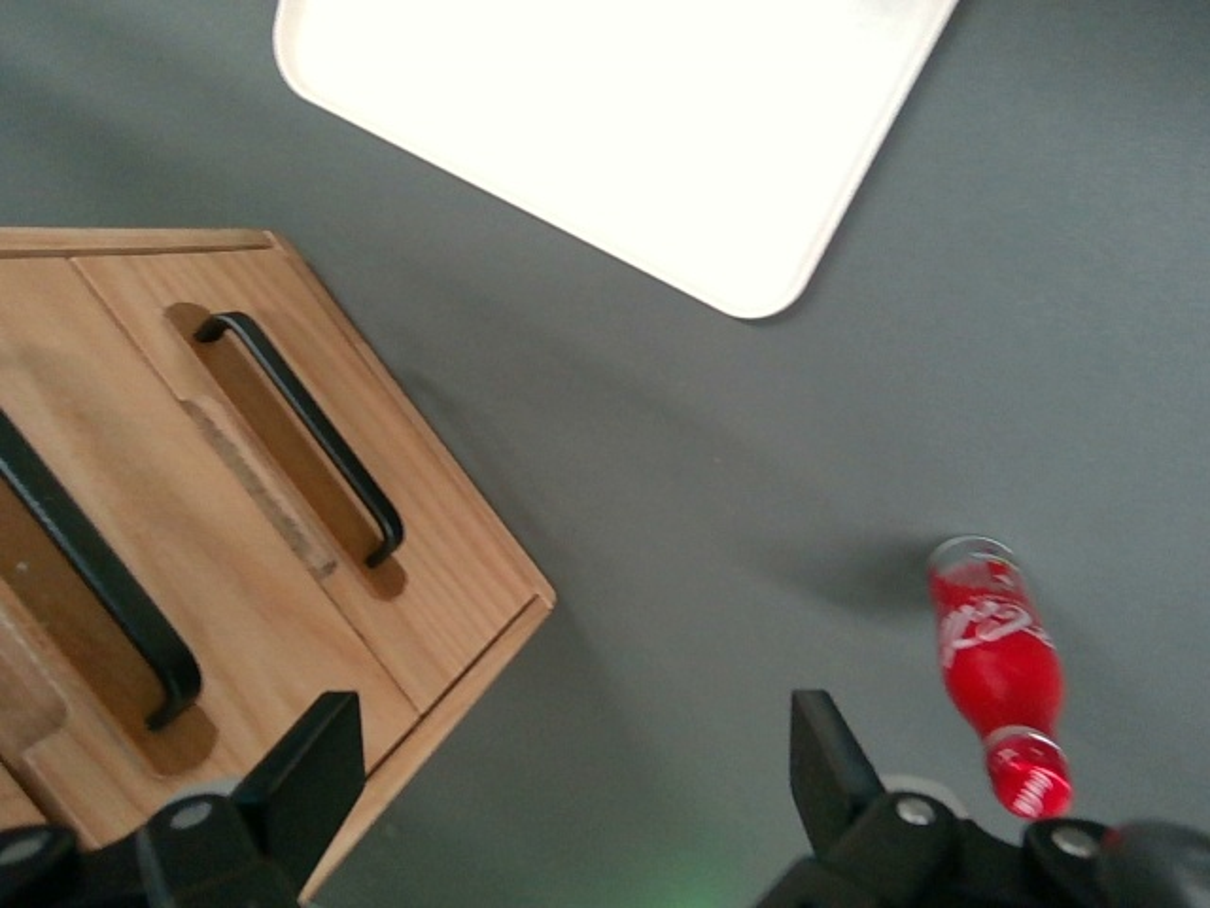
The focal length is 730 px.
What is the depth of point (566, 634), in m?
0.564
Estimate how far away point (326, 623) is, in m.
0.379
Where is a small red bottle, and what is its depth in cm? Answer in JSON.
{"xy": [993, 653], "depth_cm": 33.9}
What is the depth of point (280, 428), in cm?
42.7
